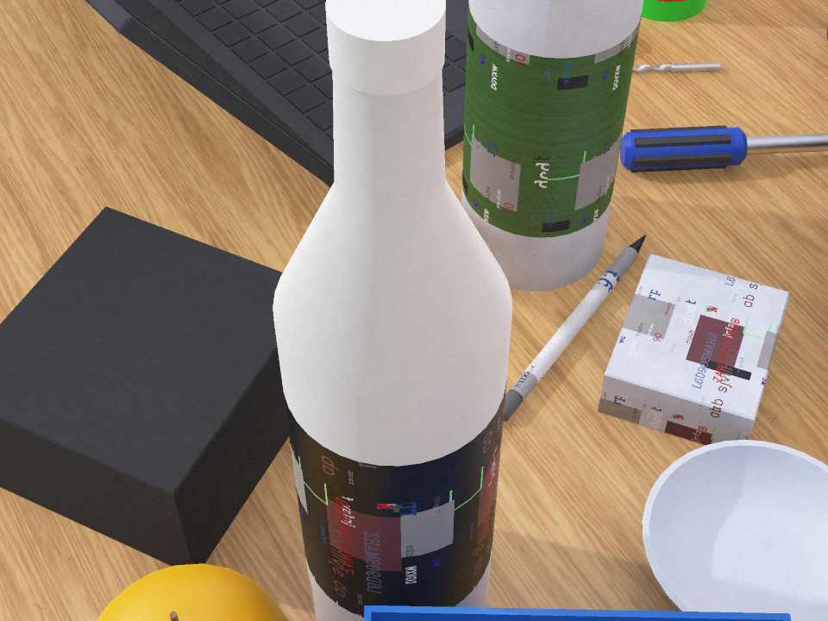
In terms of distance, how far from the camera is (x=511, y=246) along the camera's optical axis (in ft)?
2.08

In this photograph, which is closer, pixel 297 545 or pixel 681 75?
pixel 297 545

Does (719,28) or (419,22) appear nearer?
(419,22)

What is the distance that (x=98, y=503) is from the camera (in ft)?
1.78

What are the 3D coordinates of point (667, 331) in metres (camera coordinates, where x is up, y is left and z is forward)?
(-0.010, -0.118, 0.601)

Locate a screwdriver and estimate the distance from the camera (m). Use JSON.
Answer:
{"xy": [705, 147], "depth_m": 0.698}

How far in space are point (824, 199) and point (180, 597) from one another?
419mm

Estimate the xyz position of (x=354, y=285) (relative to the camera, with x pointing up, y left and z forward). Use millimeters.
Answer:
(7, 17, 369)

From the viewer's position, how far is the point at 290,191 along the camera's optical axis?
0.70m

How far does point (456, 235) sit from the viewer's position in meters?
0.37

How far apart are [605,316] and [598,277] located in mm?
26

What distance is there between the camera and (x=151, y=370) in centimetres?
54.0

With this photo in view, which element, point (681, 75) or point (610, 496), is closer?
point (610, 496)

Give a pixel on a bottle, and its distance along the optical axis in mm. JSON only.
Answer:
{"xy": [392, 337], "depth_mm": 374}

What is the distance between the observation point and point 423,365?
0.38 meters

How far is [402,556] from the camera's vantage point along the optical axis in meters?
0.46

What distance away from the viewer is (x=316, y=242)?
376 mm

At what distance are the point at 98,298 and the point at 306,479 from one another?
170mm

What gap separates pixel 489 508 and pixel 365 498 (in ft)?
0.20
